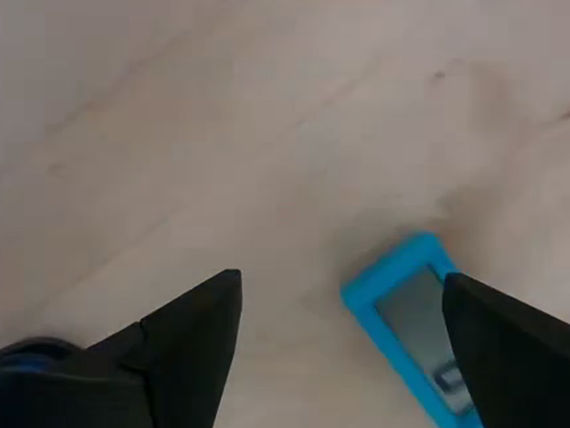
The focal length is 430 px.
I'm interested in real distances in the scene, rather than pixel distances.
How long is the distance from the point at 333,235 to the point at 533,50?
0.296 feet

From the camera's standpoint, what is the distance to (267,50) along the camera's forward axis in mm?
139

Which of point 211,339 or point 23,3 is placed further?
point 23,3

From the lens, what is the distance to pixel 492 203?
14.0 centimetres

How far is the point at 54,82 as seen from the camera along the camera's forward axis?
14.1cm

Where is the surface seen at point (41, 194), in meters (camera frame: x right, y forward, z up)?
(-0.080, 0.143, 0.007)

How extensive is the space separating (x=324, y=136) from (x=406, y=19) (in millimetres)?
47

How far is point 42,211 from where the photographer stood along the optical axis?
0.469ft

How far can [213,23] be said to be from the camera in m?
0.14

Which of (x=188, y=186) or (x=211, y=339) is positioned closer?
(x=211, y=339)

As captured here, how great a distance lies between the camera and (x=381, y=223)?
0.462 ft

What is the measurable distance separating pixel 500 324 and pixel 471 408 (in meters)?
0.07

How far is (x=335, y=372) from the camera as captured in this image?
143mm

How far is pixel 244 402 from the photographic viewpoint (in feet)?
0.47

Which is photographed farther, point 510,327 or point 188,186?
point 188,186

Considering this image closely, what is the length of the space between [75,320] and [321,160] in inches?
3.86

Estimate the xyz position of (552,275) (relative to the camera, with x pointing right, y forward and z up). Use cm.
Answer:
(9.1, 14.0, -2.1)

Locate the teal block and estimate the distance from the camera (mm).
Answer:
[416, 332], 130 mm

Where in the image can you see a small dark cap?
(26, 357)
